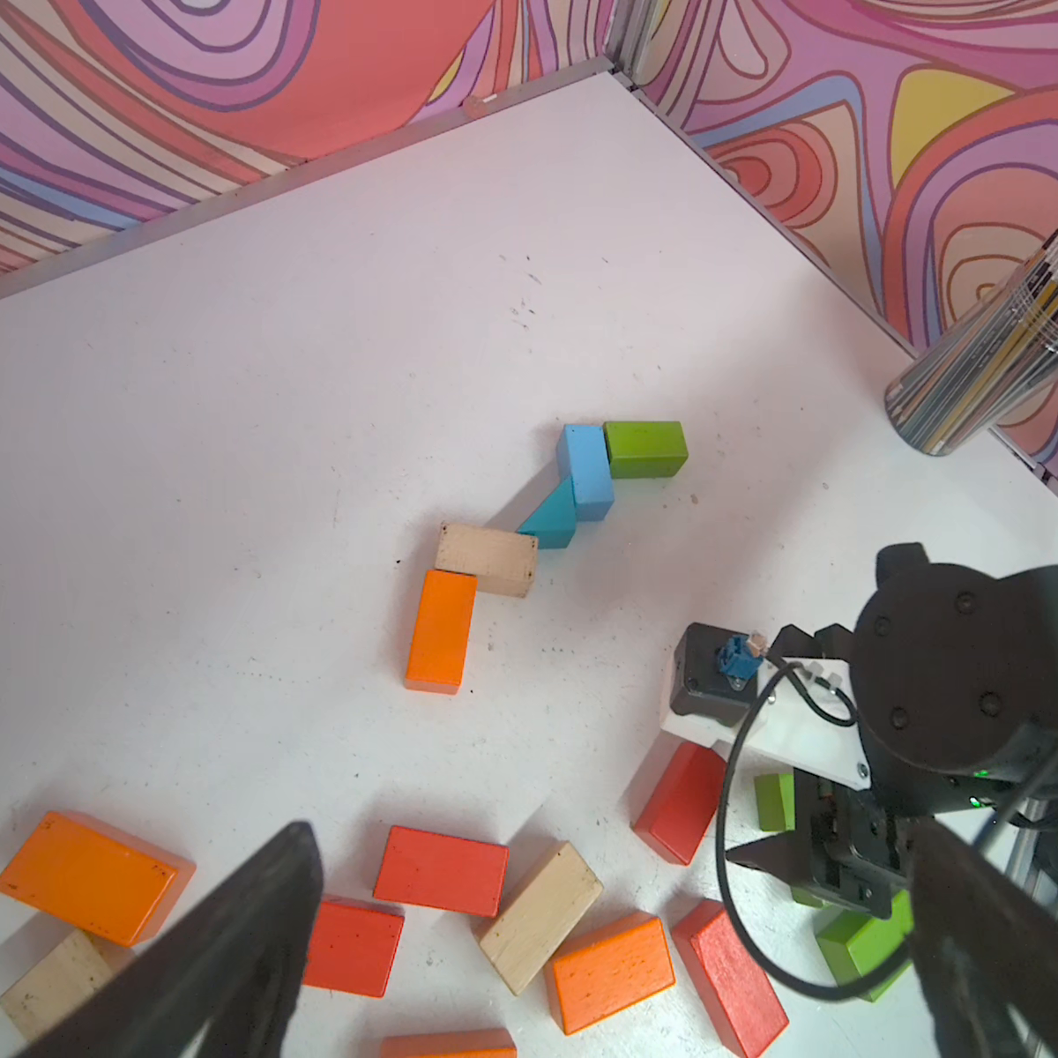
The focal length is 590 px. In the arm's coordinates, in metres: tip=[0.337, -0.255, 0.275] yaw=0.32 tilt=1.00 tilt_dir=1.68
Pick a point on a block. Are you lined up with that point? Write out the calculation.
Block: pixel (559, 894)
Where the gripper would land if lowered straight down: (464, 858)
Gap right in the picture ≈ 0.048 m
Gap up in the picture ≈ -0.015 m
Picture right, in the arm's axes = (cos(yaw), sin(yaw)) = (cos(0.32), sin(0.32)) = (0.949, 0.315)
Picture up, in the arm's axes = (-sin(yaw), cos(yaw)) = (-0.315, 0.949)
Move = gap right × picture right + gap up × picture up = 0.048 × (0.949, 0.315) + (-0.015) × (-0.315, 0.949) = (0.050, 0.001) m
New position = tip + move = (0.337, -0.255) + (0.050, 0.001) = (0.387, -0.254) m
Distance to move = √(0.050² + 0.001²) = 0.050 m
Lined up (within 0.02 m)? 0.050 ≥ 0.02, so no
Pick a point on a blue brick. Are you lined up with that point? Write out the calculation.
Blue brick: pixel (582, 453)
Where the gripper would land if lowered straight down: (464, 858)
Gap right in the picture ≈ 0.054 m
Gap up in the picture ≈ 0.229 m
Picture right, in the arm's axes = (cos(yaw), sin(yaw)) = (cos(0.32), sin(0.32)) = (0.949, 0.315)
Picture up, in the arm's axes = (-sin(yaw), cos(yaw)) = (-0.315, 0.949)
Move = gap right × picture right + gap up × picture up = 0.054 × (0.949, 0.315) + 0.229 × (-0.315, 0.949) = (-0.021, 0.234) m
New position = tip + move = (0.337, -0.255) + (-0.021, 0.234) = (0.316, -0.021) m
Distance to move = √((-0.021)² + 0.234²) = 0.235 m
Lined up (within 0.02 m)? 0.235 ≥ 0.02, so no
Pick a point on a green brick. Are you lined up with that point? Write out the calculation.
Green brick: pixel (646, 446)
Where the gripper would land if lowered straight down: (464, 858)
Gap right in the picture ≈ 0.100 m
Gap up in the picture ≈ 0.243 m
Picture right, in the arm's axes = (cos(yaw), sin(yaw)) = (cos(0.32), sin(0.32)) = (0.949, 0.315)
Picture up, in the arm's axes = (-sin(yaw), cos(yaw)) = (-0.315, 0.949)
Move = gap right × picture right + gap up × picture up = 0.100 × (0.949, 0.315) + 0.243 × (-0.315, 0.949) = (0.018, 0.262) m
New position = tip + move = (0.337, -0.255) + (0.018, 0.262) = (0.355, 0.007) m
Distance to move = √(0.018² + 0.262²) = 0.263 m
Lined up (within 0.02 m)? 0.263 ≥ 0.02, so no
